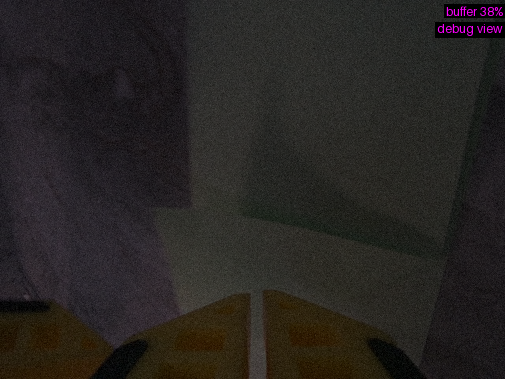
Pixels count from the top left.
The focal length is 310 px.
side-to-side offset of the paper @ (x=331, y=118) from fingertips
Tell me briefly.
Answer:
Probably 22 mm to the right.
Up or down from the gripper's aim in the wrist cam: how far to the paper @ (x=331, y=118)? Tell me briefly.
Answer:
I'd say 52 mm up.
